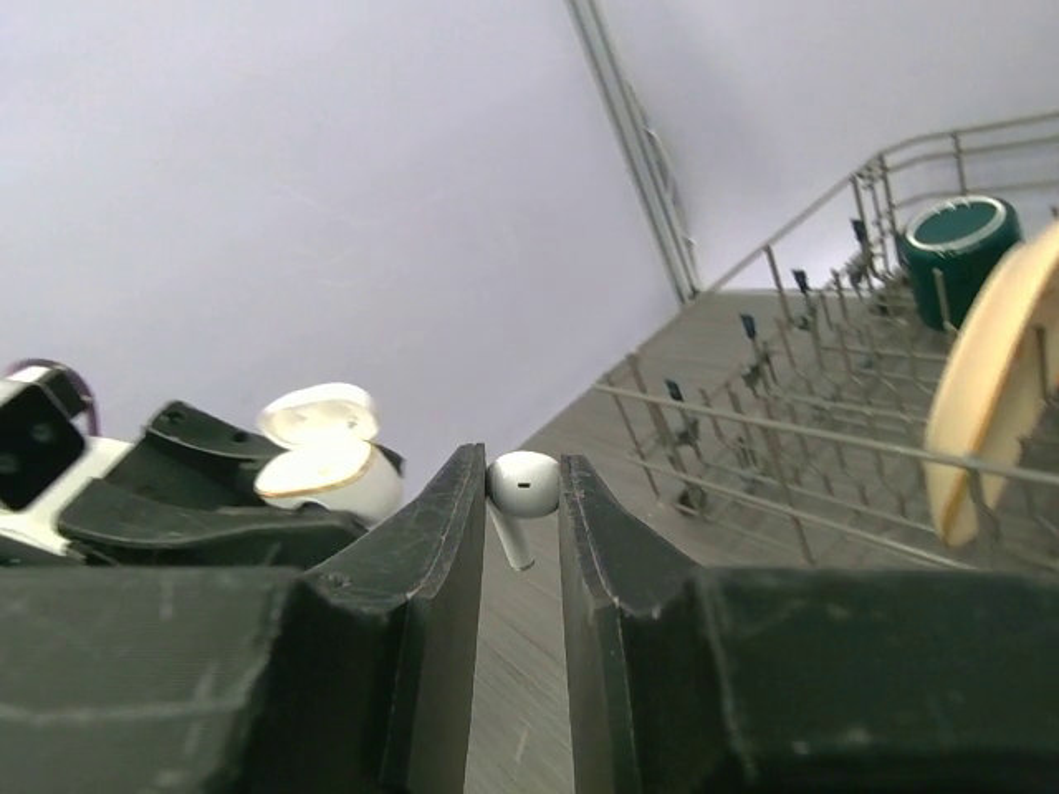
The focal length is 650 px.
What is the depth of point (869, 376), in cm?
59.5
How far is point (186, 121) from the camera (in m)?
0.615
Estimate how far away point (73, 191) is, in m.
0.574
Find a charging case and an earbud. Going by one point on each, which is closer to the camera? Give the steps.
Charging case: pixel (325, 425), depth ≈ 23.9 cm
Earbud: pixel (520, 478), depth ≈ 14.6 cm
Depths: 14.6 < 23.9
Closer: earbud
